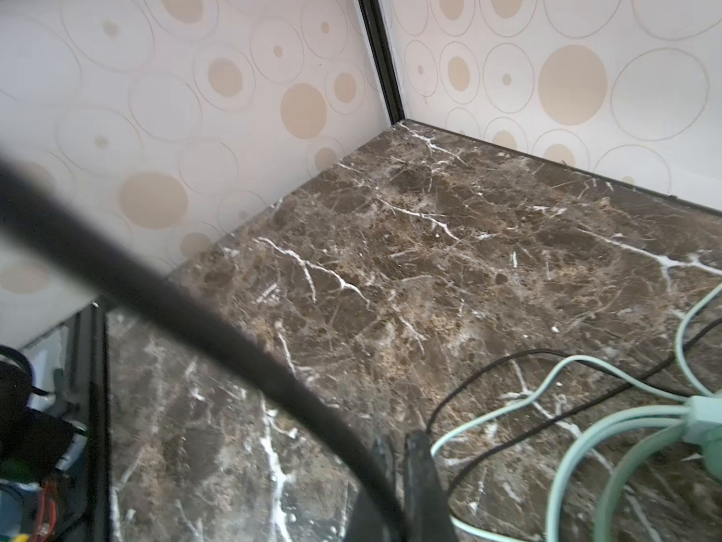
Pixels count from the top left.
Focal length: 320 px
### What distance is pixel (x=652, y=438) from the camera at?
It's 19.8 cm away.

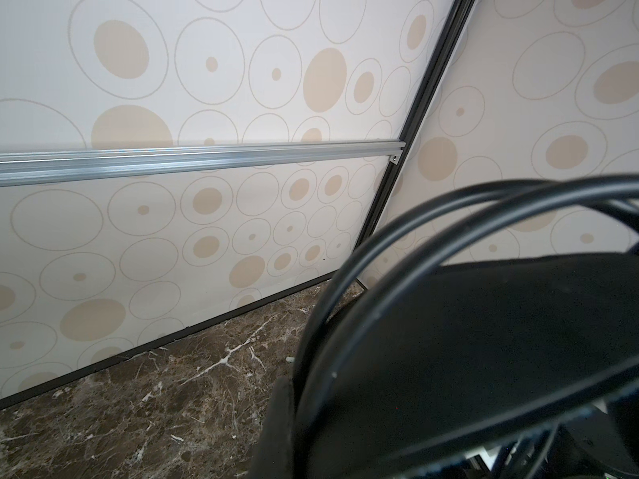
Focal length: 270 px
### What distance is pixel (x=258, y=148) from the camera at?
It's 49.1 cm away.

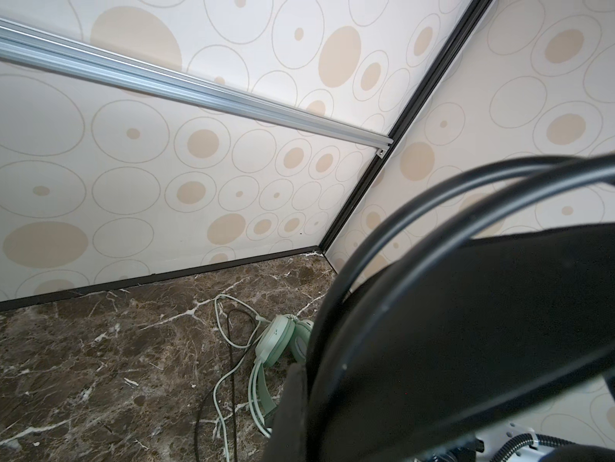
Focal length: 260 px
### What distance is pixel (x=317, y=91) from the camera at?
It's 54.4 cm away.

